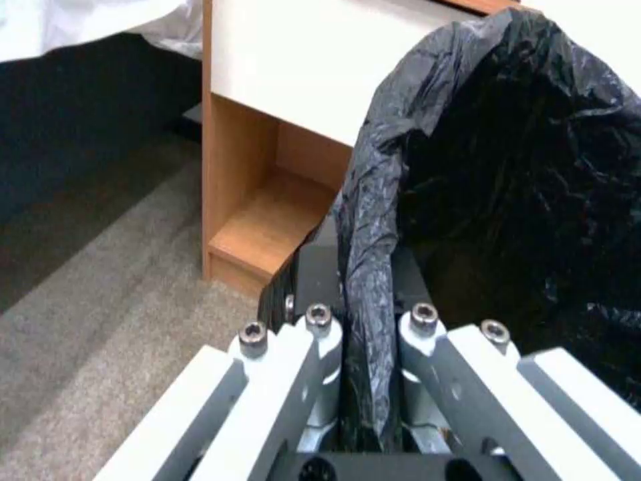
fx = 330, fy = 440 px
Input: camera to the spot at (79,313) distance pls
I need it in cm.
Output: ~53.0 cm
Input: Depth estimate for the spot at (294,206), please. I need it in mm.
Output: ~725 mm
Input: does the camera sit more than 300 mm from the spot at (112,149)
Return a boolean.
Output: true
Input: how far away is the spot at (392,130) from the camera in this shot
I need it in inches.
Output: ~4.6 in
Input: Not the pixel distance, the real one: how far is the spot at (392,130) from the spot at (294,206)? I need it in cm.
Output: ~61.3 cm
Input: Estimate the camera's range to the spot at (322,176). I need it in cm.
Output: ~81.6 cm
